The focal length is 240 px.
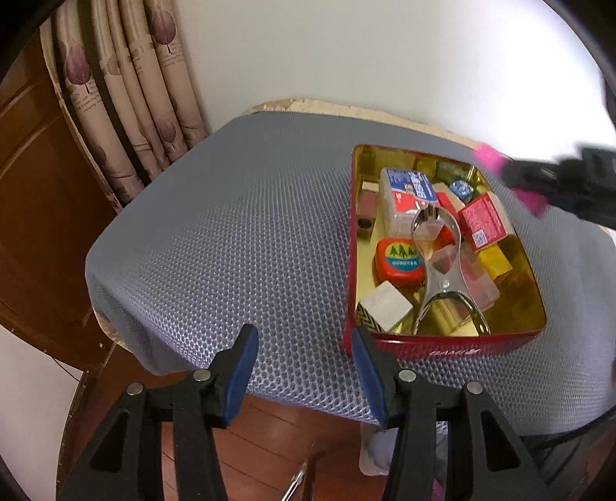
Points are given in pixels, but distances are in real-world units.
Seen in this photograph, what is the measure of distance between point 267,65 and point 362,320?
65.5 cm

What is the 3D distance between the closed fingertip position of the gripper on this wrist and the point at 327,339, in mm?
58

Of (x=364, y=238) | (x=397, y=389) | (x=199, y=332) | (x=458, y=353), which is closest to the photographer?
(x=397, y=389)

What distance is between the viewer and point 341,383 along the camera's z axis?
0.158 metres

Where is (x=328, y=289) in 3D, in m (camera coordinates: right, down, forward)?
(0.022, 0.020, 0.205)

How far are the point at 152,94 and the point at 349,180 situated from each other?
65.4cm

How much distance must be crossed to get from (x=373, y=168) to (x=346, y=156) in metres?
0.079

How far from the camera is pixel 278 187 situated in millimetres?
296

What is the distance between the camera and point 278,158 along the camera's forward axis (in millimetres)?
341

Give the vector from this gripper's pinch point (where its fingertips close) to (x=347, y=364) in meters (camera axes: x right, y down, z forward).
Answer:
(0.033, 0.040, 0.035)

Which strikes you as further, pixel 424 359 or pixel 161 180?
pixel 161 180

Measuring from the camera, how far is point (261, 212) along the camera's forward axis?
26.9 cm

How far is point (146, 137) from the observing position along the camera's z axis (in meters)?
0.517

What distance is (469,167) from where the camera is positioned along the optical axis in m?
0.236

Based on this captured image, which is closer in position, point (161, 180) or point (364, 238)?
point (364, 238)

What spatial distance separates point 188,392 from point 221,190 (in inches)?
11.50

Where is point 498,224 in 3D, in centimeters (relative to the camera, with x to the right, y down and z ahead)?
(16.7, -3.5, 14.9)

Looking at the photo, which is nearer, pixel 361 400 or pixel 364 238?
pixel 361 400

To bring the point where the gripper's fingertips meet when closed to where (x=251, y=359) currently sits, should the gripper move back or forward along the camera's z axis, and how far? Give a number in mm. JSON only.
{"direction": "back", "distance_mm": 33}

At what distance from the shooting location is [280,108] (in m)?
0.491

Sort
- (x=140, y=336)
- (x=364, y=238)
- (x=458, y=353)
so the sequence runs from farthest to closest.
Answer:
1. (x=140, y=336)
2. (x=364, y=238)
3. (x=458, y=353)

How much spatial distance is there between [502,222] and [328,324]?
0.177 m

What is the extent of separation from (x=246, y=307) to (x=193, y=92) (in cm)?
77.0

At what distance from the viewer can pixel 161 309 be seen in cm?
20.2

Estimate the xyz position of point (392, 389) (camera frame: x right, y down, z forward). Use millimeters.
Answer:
(31, 43, 70)

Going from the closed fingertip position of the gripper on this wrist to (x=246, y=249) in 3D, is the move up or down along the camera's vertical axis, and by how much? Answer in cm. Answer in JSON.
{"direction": "up", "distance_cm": 5.1}

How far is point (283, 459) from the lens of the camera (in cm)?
52.0
